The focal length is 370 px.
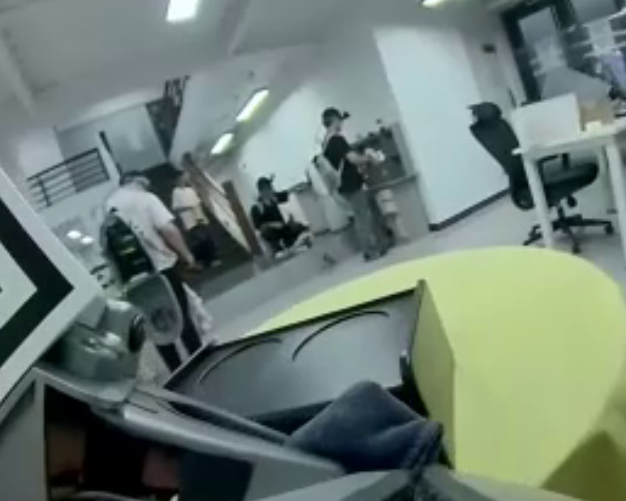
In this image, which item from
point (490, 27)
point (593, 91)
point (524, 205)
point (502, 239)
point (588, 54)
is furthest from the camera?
point (490, 27)

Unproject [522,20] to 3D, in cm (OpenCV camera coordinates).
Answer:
(287.2, -356.4, 449.5)

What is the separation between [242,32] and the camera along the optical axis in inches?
141.49

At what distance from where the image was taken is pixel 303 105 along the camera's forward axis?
520.3cm

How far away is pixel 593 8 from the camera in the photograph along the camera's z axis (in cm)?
359.9

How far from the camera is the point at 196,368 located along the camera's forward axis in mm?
367

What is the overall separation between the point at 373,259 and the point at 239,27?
8.942 ft

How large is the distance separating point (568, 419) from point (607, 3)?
5882 mm

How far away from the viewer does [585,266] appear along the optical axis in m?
0.358

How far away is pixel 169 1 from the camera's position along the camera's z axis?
92.52 inches

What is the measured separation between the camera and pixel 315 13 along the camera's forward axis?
403.4cm

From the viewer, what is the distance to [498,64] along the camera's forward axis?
15.383 ft

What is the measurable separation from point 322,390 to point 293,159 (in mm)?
5653

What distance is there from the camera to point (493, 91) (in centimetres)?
462.7

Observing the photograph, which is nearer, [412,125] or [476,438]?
[476,438]

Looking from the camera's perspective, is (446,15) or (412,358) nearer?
(412,358)

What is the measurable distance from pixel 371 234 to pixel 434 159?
3.850ft

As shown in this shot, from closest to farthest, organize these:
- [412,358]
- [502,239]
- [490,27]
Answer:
1. [412,358]
2. [502,239]
3. [490,27]

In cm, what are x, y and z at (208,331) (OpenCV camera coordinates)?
(-94.9, 70.7, 331.9)

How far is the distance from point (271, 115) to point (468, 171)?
307.4 centimetres

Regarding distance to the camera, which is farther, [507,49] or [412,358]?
[507,49]

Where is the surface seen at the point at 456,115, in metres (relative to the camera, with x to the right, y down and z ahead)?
(1.720, -1.746, 4.293)

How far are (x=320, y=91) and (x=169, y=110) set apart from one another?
2074 millimetres
